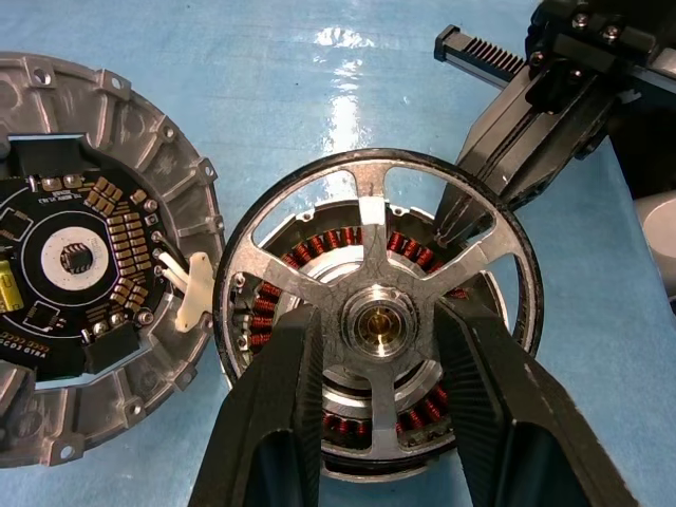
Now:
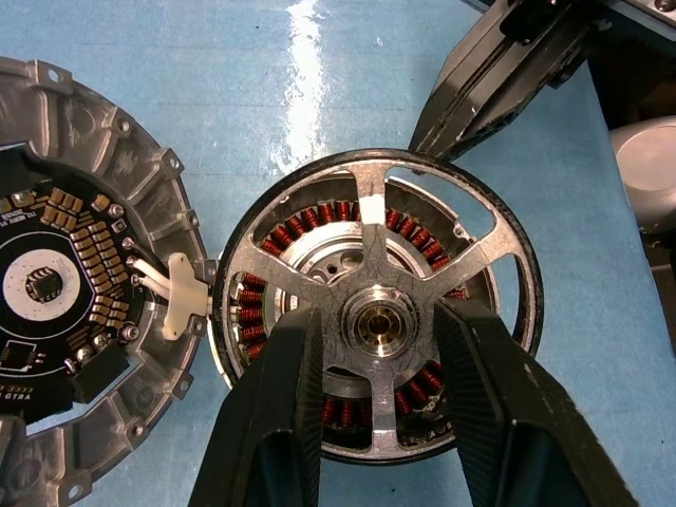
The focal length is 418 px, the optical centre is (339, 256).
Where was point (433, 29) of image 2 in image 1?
[456, 91]
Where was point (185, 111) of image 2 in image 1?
[225, 150]
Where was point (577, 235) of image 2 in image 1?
[596, 282]
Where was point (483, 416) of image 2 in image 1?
on the gripper
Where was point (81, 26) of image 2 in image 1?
[145, 78]
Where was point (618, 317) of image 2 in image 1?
[643, 369]
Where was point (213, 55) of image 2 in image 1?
[255, 105]
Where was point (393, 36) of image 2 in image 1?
[419, 96]
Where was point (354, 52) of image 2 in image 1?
[382, 107]
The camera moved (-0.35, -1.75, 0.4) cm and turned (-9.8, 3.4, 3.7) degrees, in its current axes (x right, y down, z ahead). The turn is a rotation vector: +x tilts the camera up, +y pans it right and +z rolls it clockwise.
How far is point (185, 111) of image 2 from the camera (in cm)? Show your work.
Match in image 1: (225, 150)
Lens distortion: small
Corrected for the turn = (225, 150) rotated by (9.8, -3.4, -3.7) degrees = (180, 76)
Shift in y = 76 - 111 = -35 px
Pixels from centre = 76 - 256 = -180 px
Depth = (focal length * move down - pixels from centre * move ahead) / shift = (418 * (-1.75) - (-180) * 0.4) / (-35) = (-731.5 - (-72)) / (-35) = -659.5 / (-35) = 18.8 cm
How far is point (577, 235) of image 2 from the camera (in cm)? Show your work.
Match in image 1: (596, 282)
Lens distortion: small
Corrected for the turn = (596, 282) rotated by (9.8, -3.4, -3.7) degrees = (563, 195)
Shift in y = 195 - 235 = -40 px
Pixels from centre = 195 - 256 = -61 px
Depth = (focal length * move down - pixels from centre * move ahead) / shift = (418 * (-1.75) - (-61) * 0.4) / (-40) = (-731.5 - (-24.4)) / (-40) = -707.1 / (-40) = 17.7 cm
